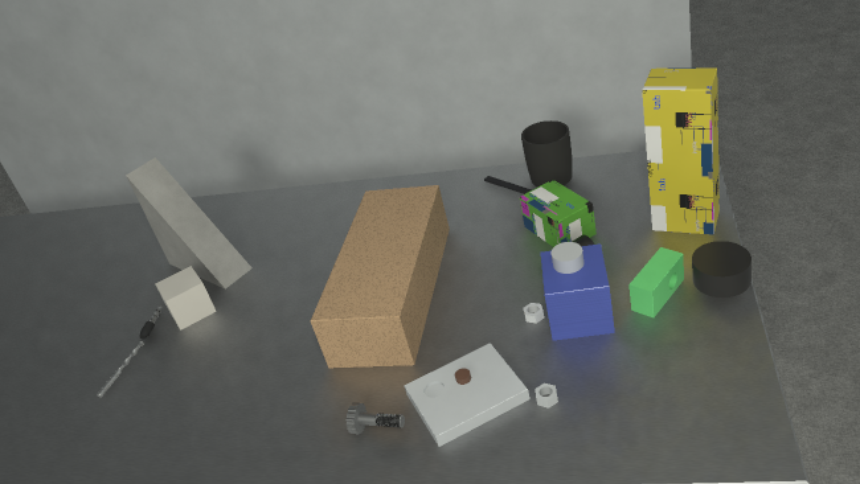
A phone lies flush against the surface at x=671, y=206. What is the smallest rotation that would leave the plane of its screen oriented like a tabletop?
90 degrees

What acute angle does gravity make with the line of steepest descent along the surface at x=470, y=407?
90 degrees

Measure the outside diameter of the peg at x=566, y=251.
3cm

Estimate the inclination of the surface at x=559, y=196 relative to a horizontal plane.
0 degrees

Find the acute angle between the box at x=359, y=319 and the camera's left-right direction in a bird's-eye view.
80 degrees

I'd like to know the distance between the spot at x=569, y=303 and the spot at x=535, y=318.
6cm

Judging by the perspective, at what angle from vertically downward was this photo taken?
55 degrees

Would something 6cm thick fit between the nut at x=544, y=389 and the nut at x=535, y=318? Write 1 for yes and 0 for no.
1

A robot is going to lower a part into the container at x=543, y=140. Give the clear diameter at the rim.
6cm

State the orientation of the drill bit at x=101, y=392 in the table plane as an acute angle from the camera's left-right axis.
72 degrees

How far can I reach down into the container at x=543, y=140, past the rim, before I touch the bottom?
7cm

